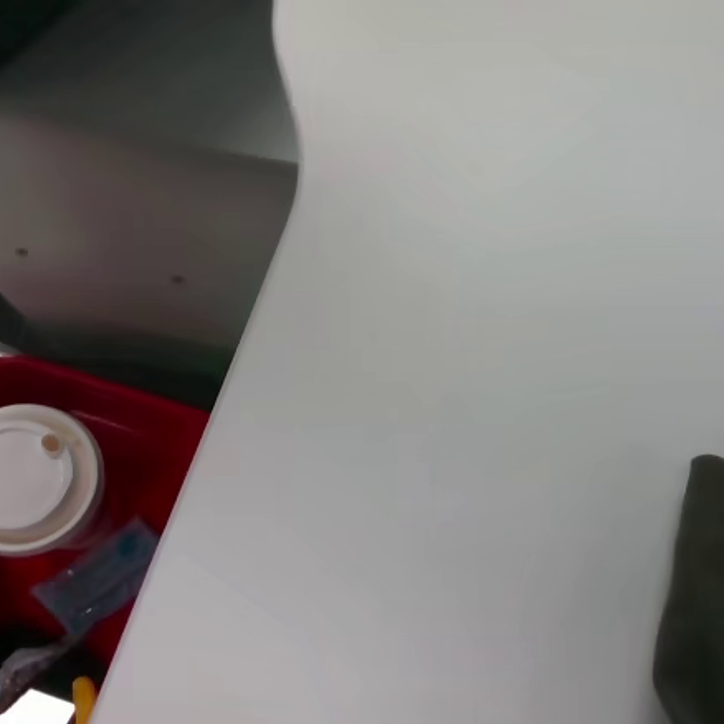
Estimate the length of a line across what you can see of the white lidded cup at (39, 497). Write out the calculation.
Real size ≈ 8.3 cm
Edge pixels: (39, 405), (39, 552)
Size in pixels = 552 - 405 = 147 px
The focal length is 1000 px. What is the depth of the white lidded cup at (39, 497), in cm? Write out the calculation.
Distance from the camera = focal length · real size / size in pixels = 1000 · 8.3 / 147 = 56.5 cm
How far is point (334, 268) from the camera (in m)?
0.244
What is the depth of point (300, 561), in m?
0.224
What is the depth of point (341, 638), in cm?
22.1
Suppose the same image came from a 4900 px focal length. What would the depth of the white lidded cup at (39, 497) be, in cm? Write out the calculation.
Distance from the camera = focal length · real size / size in pixels = 4900 · 8.3 / 147 = 276.7 cm
